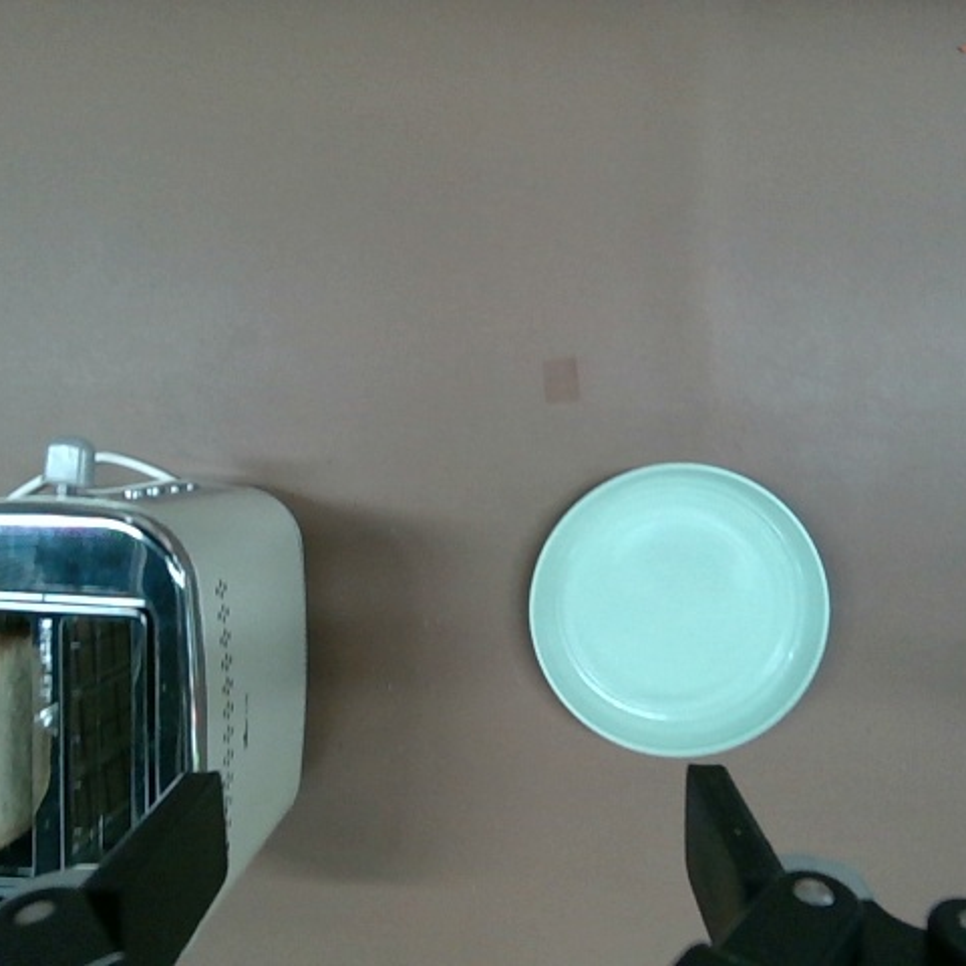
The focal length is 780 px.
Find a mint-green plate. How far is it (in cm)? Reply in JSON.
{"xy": [679, 594], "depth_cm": 54.0}
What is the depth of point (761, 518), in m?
0.53
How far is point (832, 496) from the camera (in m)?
0.54
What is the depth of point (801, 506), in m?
0.54
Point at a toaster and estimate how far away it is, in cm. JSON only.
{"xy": [155, 592], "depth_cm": 37.8}
